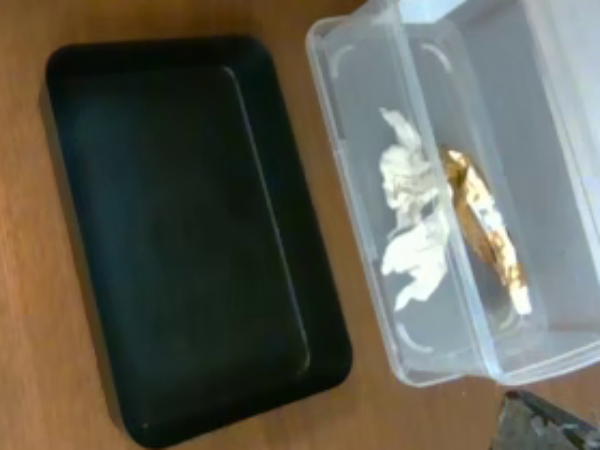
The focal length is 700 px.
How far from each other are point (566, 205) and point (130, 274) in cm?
39.8

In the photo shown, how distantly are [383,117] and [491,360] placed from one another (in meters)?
0.226

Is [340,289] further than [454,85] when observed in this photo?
No

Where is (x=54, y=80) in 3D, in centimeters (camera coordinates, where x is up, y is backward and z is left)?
(10.1, -46.6, 17.1)

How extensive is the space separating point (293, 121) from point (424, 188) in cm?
12.4

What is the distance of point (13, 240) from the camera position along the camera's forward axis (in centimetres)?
43.5

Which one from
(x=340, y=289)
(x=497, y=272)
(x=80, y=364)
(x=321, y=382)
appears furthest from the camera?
(x=497, y=272)

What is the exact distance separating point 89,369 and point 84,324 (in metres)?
0.030

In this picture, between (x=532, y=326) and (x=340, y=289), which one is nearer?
(x=340, y=289)

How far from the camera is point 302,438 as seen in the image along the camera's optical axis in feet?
1.762

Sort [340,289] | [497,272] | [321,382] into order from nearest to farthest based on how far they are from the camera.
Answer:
1. [321,382]
2. [340,289]
3. [497,272]

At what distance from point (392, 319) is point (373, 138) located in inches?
6.07

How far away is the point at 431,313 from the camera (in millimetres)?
606

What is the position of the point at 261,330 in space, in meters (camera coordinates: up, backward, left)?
(-0.078, -0.531, 0.031)

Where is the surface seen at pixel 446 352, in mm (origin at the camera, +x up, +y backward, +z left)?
(-100, -595, -112)

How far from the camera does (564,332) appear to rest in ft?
2.184

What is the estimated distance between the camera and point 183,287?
0.500m

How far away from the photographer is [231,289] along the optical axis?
1.716ft

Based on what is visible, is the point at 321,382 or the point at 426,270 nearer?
the point at 321,382

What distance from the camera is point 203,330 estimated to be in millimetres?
503

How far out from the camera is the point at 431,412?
0.616 meters

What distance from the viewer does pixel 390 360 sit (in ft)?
1.969

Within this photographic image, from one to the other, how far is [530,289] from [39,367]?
0.458 metres
